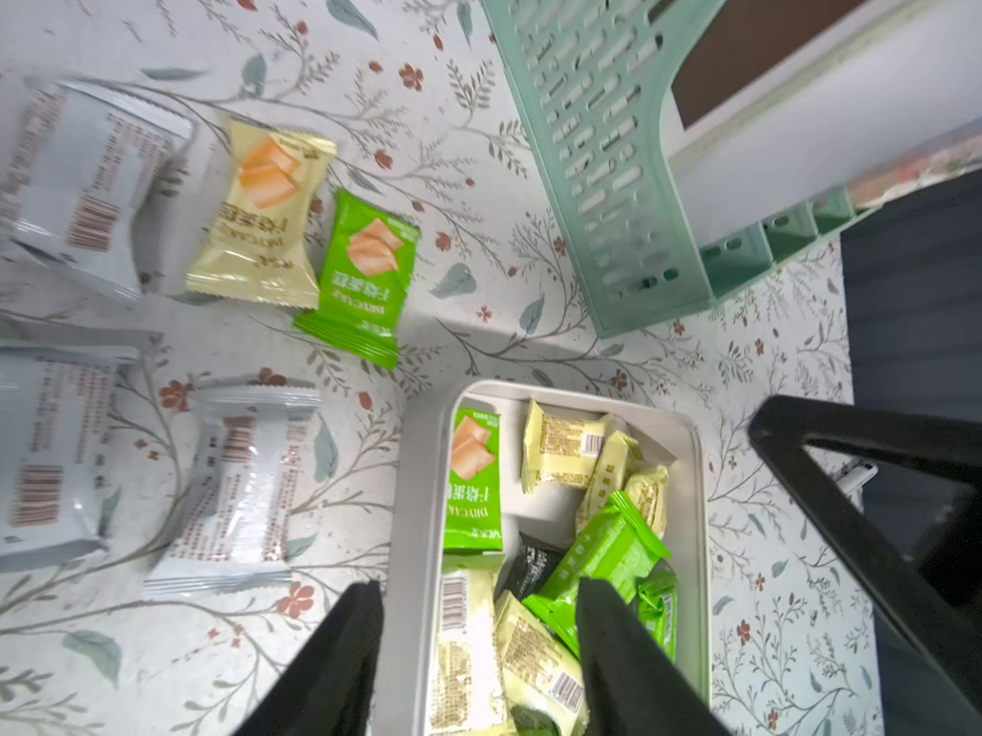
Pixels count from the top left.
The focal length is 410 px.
Q: If I tell the robot to shift its gripper leftward in the camera frame, will that help it reach the pale yellow packet seen at (x=251, y=264)?
A: yes
Q: If we keep only the pixel columns to the left of the small green packet seen at (x=472, y=499)'s center, is the pale yellow packet seen at (x=251, y=264)'s center kept?
A: yes
